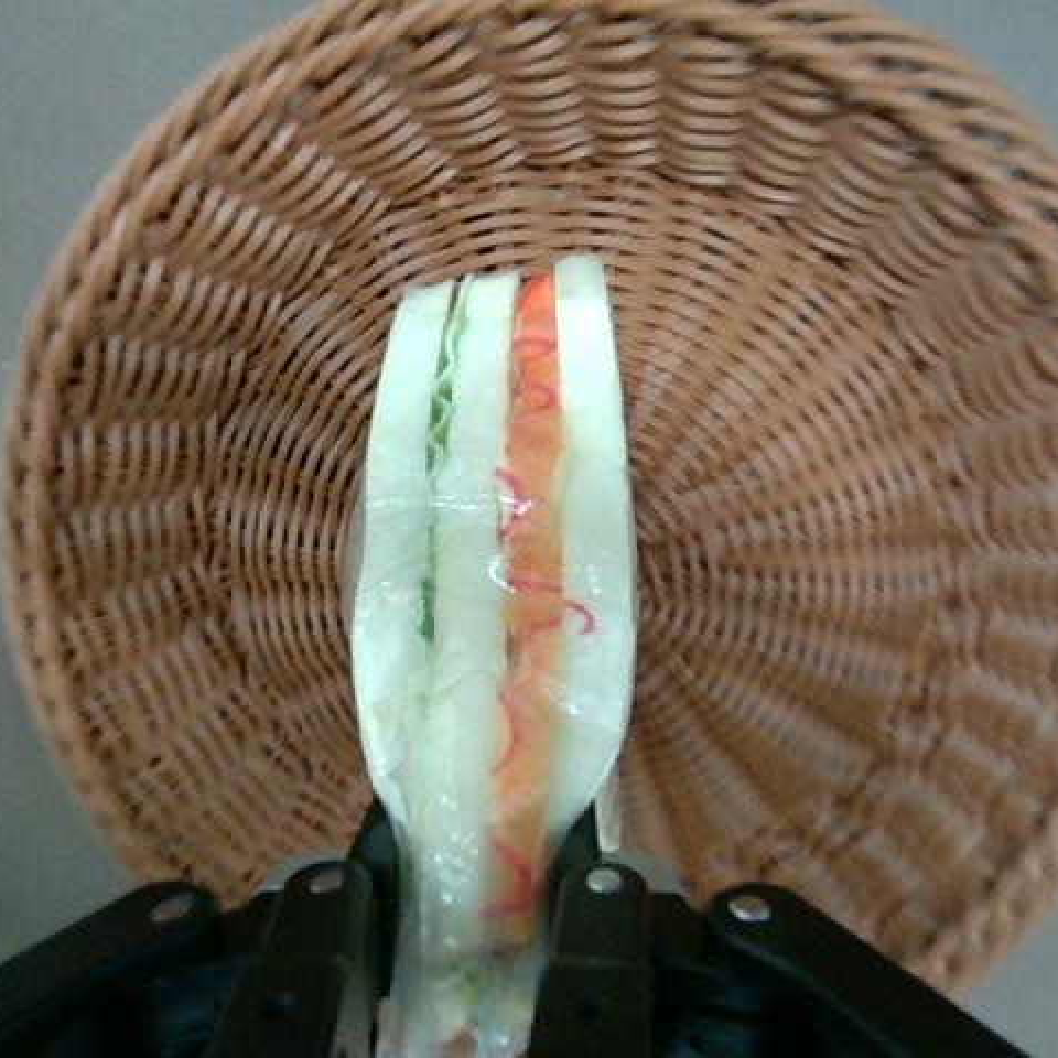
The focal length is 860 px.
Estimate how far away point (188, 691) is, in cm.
25.4
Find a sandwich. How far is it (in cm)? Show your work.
Location: (492, 660)
Edge pixels: (351, 656), (633, 656)
Size in pixels = 633 - 351 = 282 px
Real size ≈ 4.8 cm
Distance = focal length × real size / size in pixels = 860 × 4.8 / 282 = 14.6 cm
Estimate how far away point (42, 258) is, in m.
0.25
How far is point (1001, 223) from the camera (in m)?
0.18
